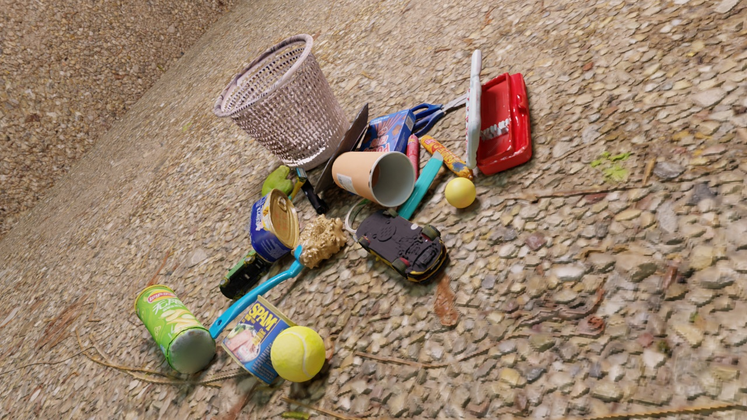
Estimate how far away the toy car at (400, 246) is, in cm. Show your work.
Edges: (366, 217), (441, 269)
Physical size parallel to the image plane ≈ 11.9 cm
Size in the image = √((441 - 366)² + (269 - 217)²) = 91 px
Focal length ≈ 540 px
Distance = focal length × physical size / size in the image = 540 × 11.9 / 91 = 70.6 cm
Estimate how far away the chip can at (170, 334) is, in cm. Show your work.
Edges: (147, 286), (202, 369)
Physical size parallel to the image plane ≈ 15.8 cm
Size in the image = √((202 - 147)² + (369 - 286)²) = 100 px
Distance = focal length × physical size / size in the image = 540 × 15.8 / 100 = 85.3 cm
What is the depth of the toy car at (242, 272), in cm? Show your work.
Edges: (261, 257), (224, 295)
Physical size parallel to the image plane ≈ 8.6 cm
Size in the image = √((261 - 224)² + (295 - 257)²) = 53 px
Distance = focal length × physical size / size in the image = 540 × 8.6 / 53 = 87.6 cm
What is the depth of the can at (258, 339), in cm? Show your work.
Edges: (284, 314), (242, 367)
Physical size parallel to the image plane ≈ 8.9 cm
Size in the image = √((284 - 242)² + (367 - 314)²) = 68 px
Distance = focal length × physical size / size in the image = 540 × 8.9 / 68 = 70.7 cm
